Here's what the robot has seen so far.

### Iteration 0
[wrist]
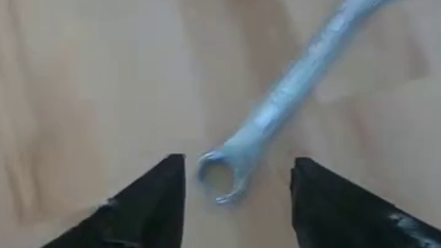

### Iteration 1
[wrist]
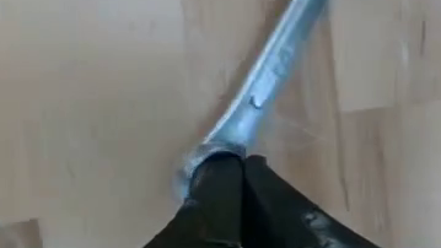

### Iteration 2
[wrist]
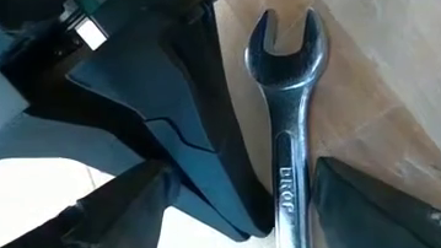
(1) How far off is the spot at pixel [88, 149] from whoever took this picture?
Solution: Approximately 11 centimetres.
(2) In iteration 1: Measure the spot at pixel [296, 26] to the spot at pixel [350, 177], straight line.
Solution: Approximately 5 centimetres.
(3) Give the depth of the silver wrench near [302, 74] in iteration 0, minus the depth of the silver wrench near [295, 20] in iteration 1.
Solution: 5 centimetres.
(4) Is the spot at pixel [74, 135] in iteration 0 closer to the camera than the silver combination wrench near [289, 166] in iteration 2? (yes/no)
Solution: No.
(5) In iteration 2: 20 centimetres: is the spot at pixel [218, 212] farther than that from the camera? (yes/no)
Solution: No.
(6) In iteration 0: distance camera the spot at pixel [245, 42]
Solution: Approximately 16 centimetres.
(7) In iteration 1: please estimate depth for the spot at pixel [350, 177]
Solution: Approximately 12 centimetres.
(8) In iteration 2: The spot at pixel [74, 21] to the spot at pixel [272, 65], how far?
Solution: Approximately 6 centimetres.
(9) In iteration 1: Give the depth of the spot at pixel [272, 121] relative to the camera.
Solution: Approximately 11 centimetres.
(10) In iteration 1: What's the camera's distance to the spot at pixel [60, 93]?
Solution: Approximately 10 centimetres.
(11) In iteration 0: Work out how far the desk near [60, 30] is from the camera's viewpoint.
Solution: Approximately 17 centimetres.
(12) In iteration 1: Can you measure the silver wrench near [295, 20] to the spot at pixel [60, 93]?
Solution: Approximately 7 centimetres.
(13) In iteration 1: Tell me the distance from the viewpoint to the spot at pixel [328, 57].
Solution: Approximately 11 centimetres.
